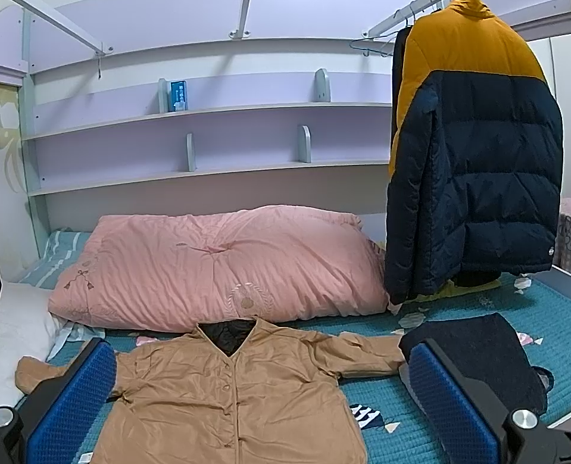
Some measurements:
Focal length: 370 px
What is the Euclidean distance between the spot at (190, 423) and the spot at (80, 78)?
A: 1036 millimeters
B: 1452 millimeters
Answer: B
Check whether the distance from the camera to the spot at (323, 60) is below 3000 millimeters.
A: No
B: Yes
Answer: B
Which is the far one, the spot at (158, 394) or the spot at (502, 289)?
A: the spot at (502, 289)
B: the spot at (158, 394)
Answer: A
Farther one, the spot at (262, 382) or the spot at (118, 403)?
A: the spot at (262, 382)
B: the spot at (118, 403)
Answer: A
